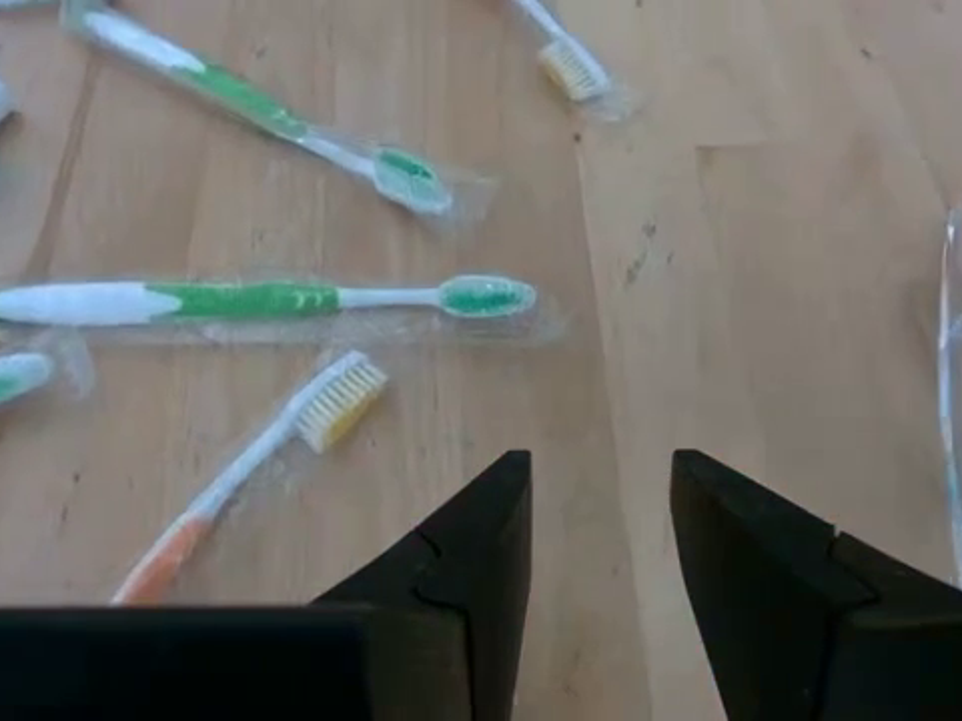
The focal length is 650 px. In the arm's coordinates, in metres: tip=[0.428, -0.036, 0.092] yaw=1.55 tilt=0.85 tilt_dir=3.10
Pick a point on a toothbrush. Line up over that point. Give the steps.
Toothbrush: at (475, 297)
Spot straight below the gripper: (569, 570)
Gap right in the image ≈ -0.030 m
Gap up in the image ≈ 0.082 m
Image right, in the arm's axes = (cos(yaw), sin(yaw)) = (cos(1.55), sin(1.55)) = (0.021, 1.000)
Image up, in the arm's axes = (-sin(yaw), cos(yaw)) = (-1.000, 0.021)
Move = gap right * image right + gap up * image up = -0.030 * (0.021, 1.000) + 0.082 * (-1.000, 0.021) = (-0.083, -0.028) m
New position = tip + move = (0.428, -0.036) + (-0.083, -0.028) = (0.345, -0.064) m
Length of the move = sqrt((-0.083)^2 + (-0.028)^2) = 0.088 m
Lined up before moving (within 0.02 m)? 0.088 >= 0.02, so no
